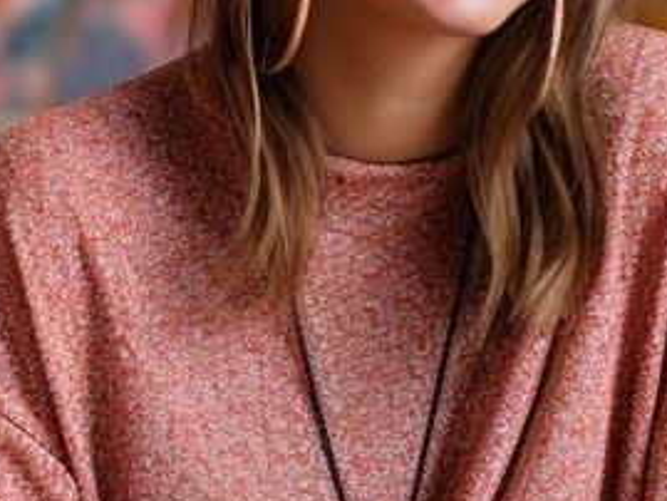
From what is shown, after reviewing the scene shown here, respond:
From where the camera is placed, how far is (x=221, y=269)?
1.50 m

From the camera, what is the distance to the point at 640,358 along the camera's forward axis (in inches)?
58.4

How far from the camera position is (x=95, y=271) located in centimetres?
148

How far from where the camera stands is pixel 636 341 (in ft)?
4.91

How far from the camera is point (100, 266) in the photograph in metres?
1.48

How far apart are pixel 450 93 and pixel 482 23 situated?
0.09 m

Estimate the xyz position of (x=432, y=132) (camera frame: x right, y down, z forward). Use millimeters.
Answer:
(59, -70, 1565)

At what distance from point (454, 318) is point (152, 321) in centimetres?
18

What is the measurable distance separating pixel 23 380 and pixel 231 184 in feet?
0.57

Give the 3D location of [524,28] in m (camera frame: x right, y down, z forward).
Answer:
(0.11, -0.13, 1.56)

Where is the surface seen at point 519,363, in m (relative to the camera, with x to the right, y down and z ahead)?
(0.11, 0.06, 1.49)

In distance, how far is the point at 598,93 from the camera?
1.57 meters

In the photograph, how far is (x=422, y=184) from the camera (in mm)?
1553

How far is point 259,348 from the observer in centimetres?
149

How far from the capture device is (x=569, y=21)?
155cm

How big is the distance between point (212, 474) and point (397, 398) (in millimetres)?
127

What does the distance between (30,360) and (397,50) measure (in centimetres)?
29

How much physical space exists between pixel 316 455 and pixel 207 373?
8 cm
